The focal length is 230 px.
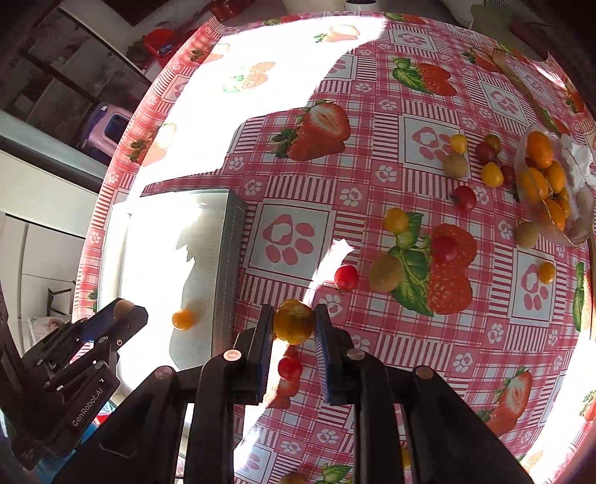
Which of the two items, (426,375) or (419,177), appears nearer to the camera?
(426,375)

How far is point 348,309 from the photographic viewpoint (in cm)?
17.5

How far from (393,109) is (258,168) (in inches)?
6.36

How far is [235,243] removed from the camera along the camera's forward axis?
196 millimetres

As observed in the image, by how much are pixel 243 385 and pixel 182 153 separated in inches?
11.87

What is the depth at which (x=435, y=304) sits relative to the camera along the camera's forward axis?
0.507 ft

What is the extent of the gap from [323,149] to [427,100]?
0.14 meters

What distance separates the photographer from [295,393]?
0.17m

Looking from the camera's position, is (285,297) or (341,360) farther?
(285,297)

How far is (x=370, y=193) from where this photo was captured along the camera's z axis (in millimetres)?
186

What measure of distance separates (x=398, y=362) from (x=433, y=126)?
0.752 ft

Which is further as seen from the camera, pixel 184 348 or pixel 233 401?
pixel 184 348

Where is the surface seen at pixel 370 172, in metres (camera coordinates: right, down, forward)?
(0.070, -0.073, 0.189)

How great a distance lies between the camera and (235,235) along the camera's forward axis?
0.641 feet

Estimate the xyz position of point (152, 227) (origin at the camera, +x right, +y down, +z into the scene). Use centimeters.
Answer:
(-17.6, -3.3, 25.0)

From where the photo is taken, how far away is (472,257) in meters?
0.15

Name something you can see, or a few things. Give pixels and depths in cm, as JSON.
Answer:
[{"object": "strawberry-print cloth", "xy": [373, 112], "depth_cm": 19.8}, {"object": "red fruit", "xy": [289, 367], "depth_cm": 16.6}, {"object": "yellow-orange fruit", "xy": [293, 320], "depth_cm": 11.0}, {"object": "tray", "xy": [233, 223], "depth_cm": 19.0}]

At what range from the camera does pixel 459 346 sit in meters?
0.14
